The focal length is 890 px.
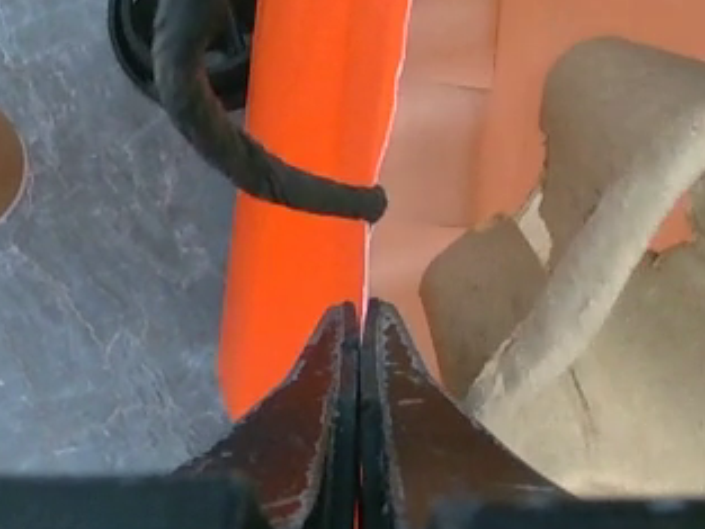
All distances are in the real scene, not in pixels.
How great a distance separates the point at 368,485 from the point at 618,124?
6.8 cm

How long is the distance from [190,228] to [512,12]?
0.581 feet

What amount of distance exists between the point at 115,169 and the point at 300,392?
325mm

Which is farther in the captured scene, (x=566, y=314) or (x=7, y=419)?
(x=7, y=419)

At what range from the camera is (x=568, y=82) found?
0.464 feet

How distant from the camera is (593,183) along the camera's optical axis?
0.416 ft

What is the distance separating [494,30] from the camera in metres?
0.326

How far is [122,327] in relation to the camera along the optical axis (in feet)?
1.335

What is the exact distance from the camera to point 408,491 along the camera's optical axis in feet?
0.248

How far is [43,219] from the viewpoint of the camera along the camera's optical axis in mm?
407

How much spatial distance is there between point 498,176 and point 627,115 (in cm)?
20.9

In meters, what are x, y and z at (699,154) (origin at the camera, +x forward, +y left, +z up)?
(0.106, -0.042, 0.013)

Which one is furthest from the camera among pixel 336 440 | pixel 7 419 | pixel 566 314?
pixel 7 419

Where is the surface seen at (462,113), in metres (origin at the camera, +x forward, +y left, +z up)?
(0.337, -0.042, 0.058)

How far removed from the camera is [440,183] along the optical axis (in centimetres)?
34.0

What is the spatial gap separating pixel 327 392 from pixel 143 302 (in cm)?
31.6

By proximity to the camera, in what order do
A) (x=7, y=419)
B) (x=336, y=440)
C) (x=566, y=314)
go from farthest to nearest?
(x=7, y=419), (x=566, y=314), (x=336, y=440)

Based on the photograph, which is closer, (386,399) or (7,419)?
(386,399)

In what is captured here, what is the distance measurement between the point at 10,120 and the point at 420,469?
0.375 m

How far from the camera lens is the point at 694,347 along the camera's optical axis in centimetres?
17.6

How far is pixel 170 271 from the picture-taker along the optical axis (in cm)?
40.7

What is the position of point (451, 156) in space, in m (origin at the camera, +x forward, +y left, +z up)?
(0.339, -0.038, 0.042)
